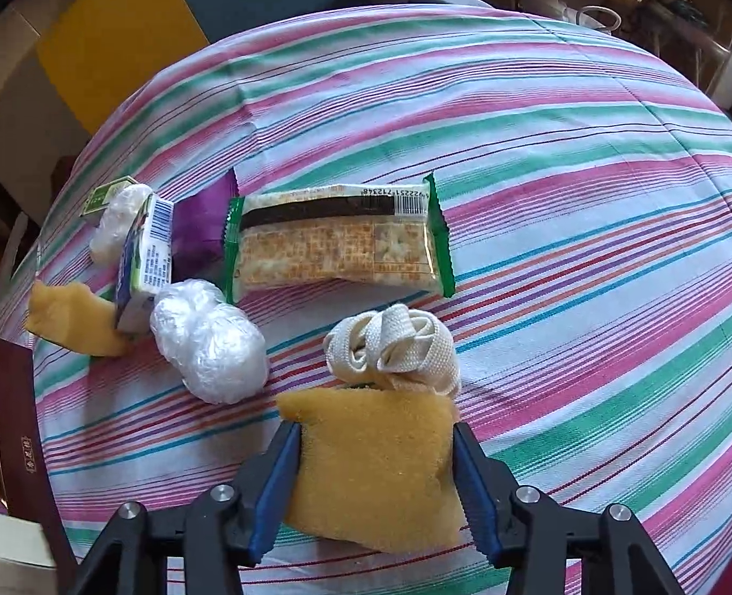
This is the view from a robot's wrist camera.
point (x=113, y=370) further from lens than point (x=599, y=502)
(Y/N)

Y

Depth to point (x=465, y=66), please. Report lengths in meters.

Approximately 0.218 meters

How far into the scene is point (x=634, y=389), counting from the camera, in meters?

Approximately 0.110 meters

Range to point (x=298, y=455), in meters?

Approximately 0.100 meters

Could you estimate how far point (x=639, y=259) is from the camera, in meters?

Approximately 0.132 meters

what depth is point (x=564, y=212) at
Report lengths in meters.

Approximately 0.151 meters

